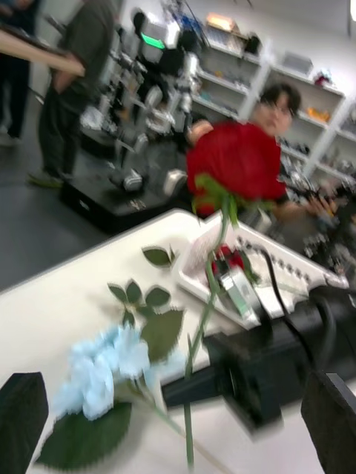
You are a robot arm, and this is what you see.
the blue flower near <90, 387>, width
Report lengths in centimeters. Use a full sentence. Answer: Measured across, the blue flower near <90, 387> comes to 5.8 centimeters.
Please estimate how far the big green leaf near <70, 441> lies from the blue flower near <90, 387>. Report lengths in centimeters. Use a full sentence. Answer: The actual distance between the big green leaf near <70, 441> and the blue flower near <90, 387> is close to 6.2 centimeters.
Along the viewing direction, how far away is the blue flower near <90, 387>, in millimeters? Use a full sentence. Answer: From where the picture was taken, the blue flower near <90, 387> is about 312 millimeters away.
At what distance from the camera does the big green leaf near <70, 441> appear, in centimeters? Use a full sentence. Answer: The camera sees the big green leaf near <70, 441> at a depth of 31.1 centimeters.
